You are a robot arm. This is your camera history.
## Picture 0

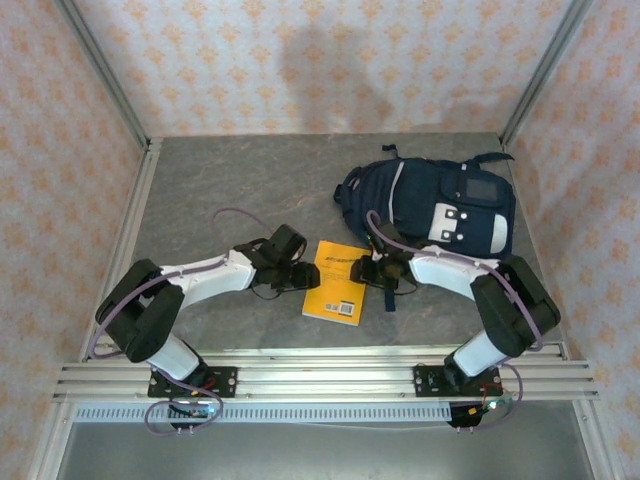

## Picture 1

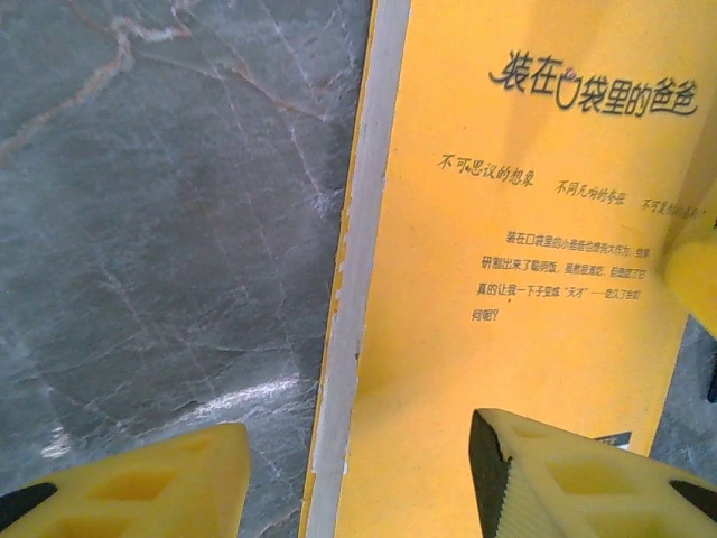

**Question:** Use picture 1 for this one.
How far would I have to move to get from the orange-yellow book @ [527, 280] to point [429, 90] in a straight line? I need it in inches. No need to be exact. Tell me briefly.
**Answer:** My estimate is 2 in.

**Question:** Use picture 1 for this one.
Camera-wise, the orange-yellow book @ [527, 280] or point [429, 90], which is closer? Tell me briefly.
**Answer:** Should be point [429, 90].

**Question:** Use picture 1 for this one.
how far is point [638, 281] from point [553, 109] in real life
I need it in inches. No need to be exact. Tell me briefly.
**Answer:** Around 3 in.

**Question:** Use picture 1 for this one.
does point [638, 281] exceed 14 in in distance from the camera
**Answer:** No

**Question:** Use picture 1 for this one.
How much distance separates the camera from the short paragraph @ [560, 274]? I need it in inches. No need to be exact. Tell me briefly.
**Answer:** That's 5 in.

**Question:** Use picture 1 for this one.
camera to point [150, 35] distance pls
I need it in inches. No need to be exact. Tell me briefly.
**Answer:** It's about 3 in away.

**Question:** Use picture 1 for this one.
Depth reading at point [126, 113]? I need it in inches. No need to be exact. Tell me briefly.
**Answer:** 4 in or so.

